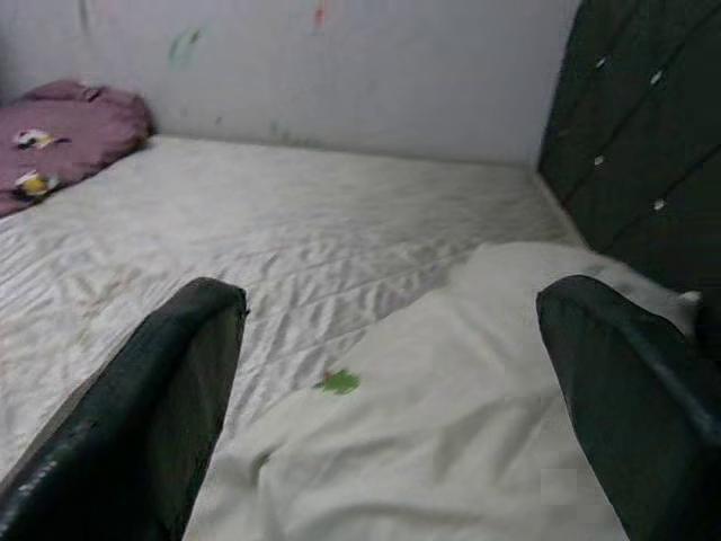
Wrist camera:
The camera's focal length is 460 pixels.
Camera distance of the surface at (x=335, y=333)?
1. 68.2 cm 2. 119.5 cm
1

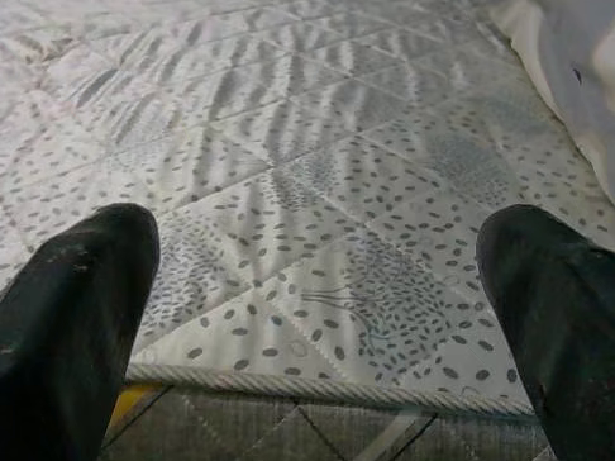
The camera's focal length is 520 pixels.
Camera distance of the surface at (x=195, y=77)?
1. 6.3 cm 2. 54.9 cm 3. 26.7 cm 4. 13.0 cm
2

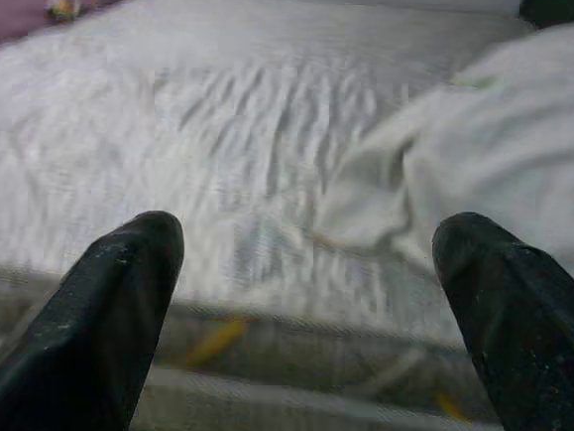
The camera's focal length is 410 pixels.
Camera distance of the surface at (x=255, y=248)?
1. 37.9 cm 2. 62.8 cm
1

